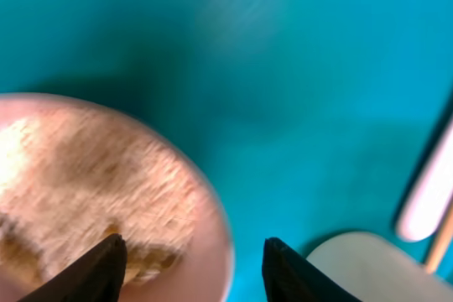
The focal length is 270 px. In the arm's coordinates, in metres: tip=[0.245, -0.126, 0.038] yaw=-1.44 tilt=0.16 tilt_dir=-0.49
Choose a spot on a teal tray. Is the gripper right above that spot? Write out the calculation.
Teal tray: at (287, 101)
Spot straight below the gripper: (187, 204)
Offset right in the image ≈ 0.048 m
Offset up in the image ≈ 0.045 m
Image right, in the arm's axes = (cos(yaw), sin(yaw)) = (cos(-1.44), sin(-1.44)) = (0.130, -0.991)
Image up, in the arm's axes = (-sin(yaw), cos(yaw)) = (0.991, 0.130)
Move = offset right × image right + offset up × image up = 0.048 × (0.130, -0.991) + 0.045 × (0.991, 0.130) = (0.051, -0.042) m
Target = tip + move = (0.245, -0.126) + (0.051, -0.042) = (0.296, -0.168) m
Distance to move = √(0.051² + (-0.042)²) = 0.066 m
Lined up (within 0.02 m)? 0.066 ≥ 0.02, so no
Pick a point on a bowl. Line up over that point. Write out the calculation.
Bowl: at (216, 221)
Spot straight below the gripper: (187, 204)
Offset right in the image ≈ 0.014 m
Offset up in the image ≈ -0.008 m
Image right, in the arm's axes = (cos(yaw), sin(yaw)) = (cos(-1.44), sin(-1.44)) = (0.130, -0.991)
Image up, in the arm's axes = (-sin(yaw), cos(yaw)) = (0.991, 0.130)
Move = offset right × image right + offset up × image up = 0.014 × (0.130, -0.991) + (-0.008) × (0.991, 0.130) = (-0.006, -0.015) m
Target = tip + move = (0.245, -0.126) + (-0.006, -0.015) = (0.239, -0.141) m
Distance to move = √((-0.006)² + (-0.015)²) = 0.016 m
Already lined up (within 0.02 m)? 0.016 < 0.02, so yes
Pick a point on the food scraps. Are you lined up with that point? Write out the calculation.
Food scraps: at (78, 179)
Spot straight below the gripper: (187, 204)
Offset right in the image ≈ -0.044 m
Offset up in the image ≈ 0.016 m
Image right, in the arm's axes = (cos(yaw), sin(yaw)) = (cos(-1.44), sin(-1.44)) = (0.130, -0.991)
Image up, in the arm's axes = (-sin(yaw), cos(yaw)) = (0.991, 0.130)
Move = offset right × image right + offset up × image up = -0.044 × (0.130, -0.991) + 0.016 × (0.991, 0.130) = (0.010, 0.046) m
Target = tip + move = (0.245, -0.126) + (0.010, 0.046) = (0.255, -0.080) m
Distance to move = √(0.010² + 0.046²) = 0.047 m
Lined up (within 0.02 m)? 0.047 ≥ 0.02, so no
